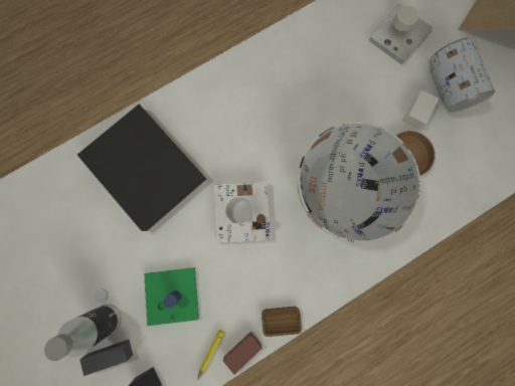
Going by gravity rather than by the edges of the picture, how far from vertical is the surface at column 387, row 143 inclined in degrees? About 7°
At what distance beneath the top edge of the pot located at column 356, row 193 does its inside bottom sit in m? About 0.090 metres
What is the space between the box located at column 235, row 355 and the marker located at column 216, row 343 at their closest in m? About 0.017 metres
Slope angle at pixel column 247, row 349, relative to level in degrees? About 0°
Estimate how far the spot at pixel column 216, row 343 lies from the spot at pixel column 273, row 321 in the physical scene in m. About 0.104 metres
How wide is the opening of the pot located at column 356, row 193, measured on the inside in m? About 0.184 metres
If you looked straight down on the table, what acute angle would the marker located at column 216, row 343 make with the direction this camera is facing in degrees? About 27°
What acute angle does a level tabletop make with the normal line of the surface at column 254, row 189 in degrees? About 90°
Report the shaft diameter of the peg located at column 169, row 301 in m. About 0.022 metres
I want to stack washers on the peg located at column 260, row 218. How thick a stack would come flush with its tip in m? About 0.035 metres
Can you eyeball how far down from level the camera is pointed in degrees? About 82°
